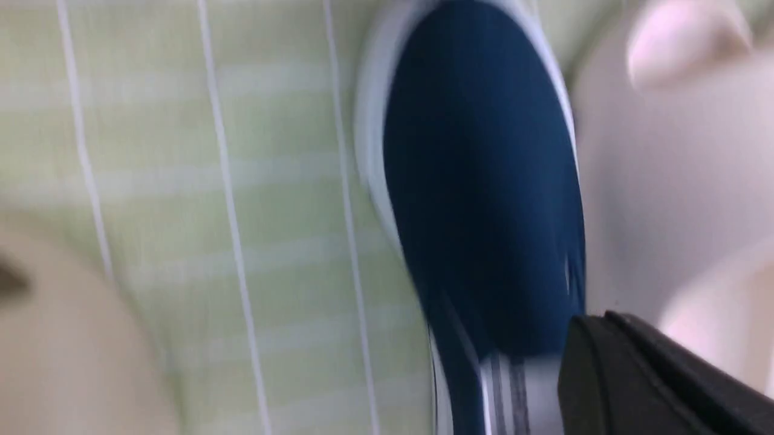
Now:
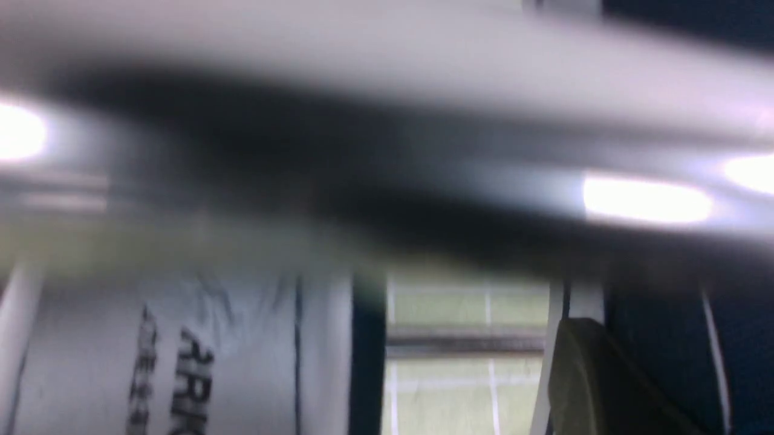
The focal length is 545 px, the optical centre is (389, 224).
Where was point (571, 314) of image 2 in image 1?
on the gripper
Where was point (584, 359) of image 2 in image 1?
on the gripper
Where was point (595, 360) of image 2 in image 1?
on the gripper
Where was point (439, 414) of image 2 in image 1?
out of view
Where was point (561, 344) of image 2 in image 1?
on the gripper
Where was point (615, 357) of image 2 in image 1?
on the gripper
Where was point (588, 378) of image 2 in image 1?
on the gripper
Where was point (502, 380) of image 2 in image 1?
out of view
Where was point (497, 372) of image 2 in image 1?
out of view
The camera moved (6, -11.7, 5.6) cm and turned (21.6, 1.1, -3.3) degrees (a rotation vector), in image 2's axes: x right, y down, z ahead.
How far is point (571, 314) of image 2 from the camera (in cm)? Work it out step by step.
Same point in image 1: it moves with the camera, so can't triangulate
Depth by eye ≈ 12.7 cm
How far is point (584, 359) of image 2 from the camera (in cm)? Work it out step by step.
Same point in image 1: it moves with the camera, so can't triangulate
Depth by eye ≈ 9.8 cm
